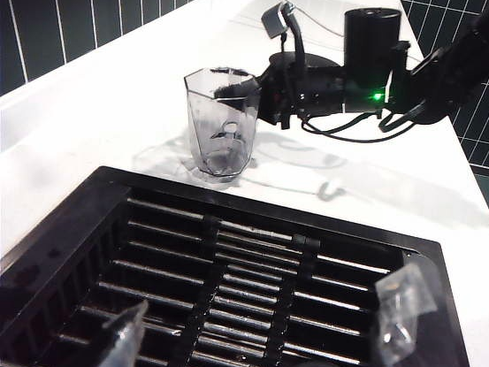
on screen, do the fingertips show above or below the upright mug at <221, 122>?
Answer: Below
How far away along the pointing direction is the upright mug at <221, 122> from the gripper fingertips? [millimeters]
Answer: Around 326 millimetres
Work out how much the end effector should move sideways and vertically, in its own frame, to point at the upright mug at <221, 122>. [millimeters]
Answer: 67 millimetres left, 84 millimetres down
